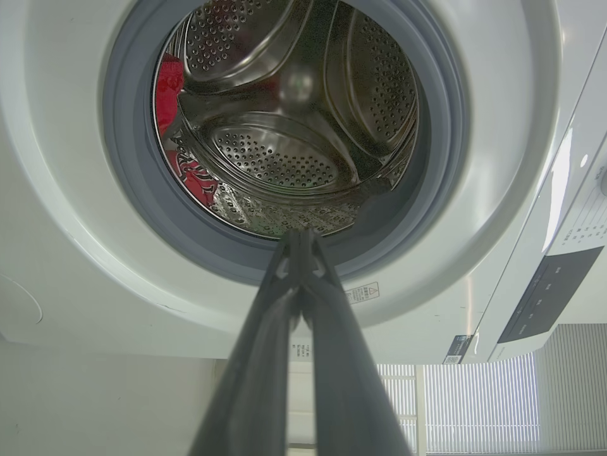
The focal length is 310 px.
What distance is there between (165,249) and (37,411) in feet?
1.61

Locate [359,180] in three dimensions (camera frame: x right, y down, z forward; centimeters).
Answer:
(13.3, -11.4, 74.2)

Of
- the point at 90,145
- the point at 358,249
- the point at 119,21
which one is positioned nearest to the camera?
the point at 119,21

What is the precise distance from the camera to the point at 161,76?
0.41m

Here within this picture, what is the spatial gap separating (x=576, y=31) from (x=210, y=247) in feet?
1.31

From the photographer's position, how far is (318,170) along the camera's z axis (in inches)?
29.50

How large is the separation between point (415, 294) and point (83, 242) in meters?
0.40

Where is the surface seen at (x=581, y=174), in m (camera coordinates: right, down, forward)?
(0.264, -0.051, 0.284)

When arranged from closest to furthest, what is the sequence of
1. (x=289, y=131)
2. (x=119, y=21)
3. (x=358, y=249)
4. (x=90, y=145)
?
1. (x=119, y=21)
2. (x=90, y=145)
3. (x=358, y=249)
4. (x=289, y=131)

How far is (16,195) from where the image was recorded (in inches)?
12.56

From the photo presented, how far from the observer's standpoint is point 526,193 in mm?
295

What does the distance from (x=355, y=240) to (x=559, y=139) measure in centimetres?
22.8

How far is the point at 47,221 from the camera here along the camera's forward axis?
336mm

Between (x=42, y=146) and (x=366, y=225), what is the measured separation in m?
0.36

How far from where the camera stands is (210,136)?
70.5 centimetres

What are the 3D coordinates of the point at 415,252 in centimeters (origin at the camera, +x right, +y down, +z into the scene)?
(12.9, 2.8, 36.0)

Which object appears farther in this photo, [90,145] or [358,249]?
[358,249]

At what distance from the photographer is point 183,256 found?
0.38 m

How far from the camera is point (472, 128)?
0.28m

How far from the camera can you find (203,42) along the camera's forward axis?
1.943 feet

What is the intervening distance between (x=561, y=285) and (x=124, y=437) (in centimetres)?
104.0

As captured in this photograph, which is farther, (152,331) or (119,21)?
(152,331)

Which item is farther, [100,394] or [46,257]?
[100,394]
